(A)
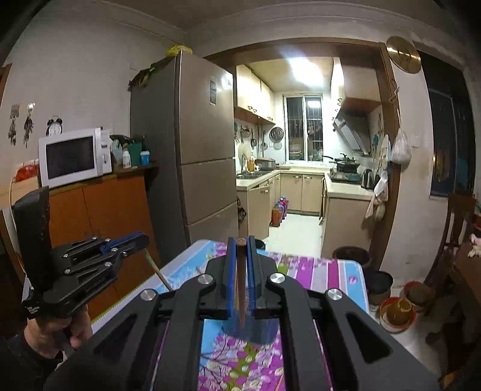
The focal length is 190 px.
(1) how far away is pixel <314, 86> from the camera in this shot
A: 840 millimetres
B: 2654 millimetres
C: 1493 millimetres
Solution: B
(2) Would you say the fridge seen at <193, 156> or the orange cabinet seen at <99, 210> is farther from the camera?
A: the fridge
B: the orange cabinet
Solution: A
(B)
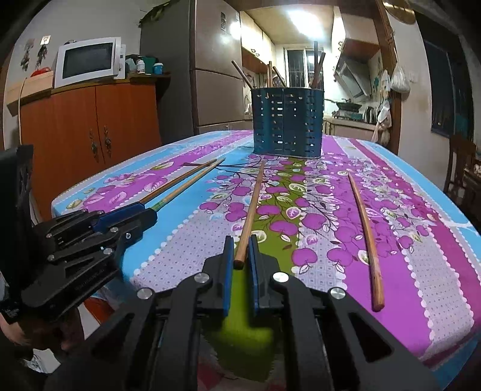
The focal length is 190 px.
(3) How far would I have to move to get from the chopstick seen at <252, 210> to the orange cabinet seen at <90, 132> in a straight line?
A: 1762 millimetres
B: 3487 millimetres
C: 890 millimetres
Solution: C
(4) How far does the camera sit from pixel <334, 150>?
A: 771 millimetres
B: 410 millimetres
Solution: B
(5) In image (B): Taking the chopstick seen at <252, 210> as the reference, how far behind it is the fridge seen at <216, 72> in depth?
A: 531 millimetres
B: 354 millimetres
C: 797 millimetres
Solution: C
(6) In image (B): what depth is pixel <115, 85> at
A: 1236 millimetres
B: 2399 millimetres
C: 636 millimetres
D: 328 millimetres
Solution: C
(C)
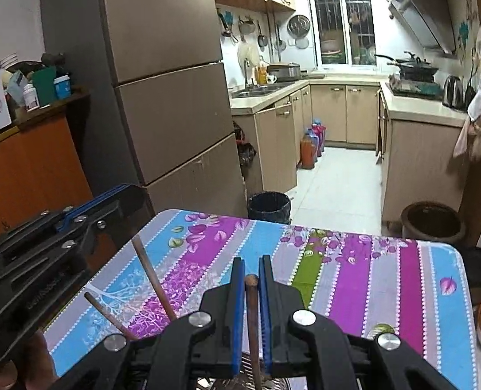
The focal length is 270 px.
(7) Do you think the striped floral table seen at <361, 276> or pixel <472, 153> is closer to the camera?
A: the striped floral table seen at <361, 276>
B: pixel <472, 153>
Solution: A
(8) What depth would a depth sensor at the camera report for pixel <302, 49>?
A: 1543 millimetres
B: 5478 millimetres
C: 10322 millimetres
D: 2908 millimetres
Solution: D
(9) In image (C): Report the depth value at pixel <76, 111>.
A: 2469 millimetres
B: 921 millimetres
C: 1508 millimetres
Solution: B
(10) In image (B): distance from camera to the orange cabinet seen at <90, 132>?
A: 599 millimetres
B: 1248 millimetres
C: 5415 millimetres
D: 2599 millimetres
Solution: A
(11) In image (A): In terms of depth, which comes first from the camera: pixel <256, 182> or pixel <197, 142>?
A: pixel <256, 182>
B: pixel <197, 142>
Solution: B
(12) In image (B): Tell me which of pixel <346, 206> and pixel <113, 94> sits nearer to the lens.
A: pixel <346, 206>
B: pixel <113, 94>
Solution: A
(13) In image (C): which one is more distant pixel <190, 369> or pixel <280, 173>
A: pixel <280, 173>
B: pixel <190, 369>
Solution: A
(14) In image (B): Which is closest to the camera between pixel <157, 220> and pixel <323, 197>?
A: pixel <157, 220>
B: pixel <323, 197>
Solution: A
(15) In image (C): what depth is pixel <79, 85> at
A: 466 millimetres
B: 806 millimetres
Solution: B
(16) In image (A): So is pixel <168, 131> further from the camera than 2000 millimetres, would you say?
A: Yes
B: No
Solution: B
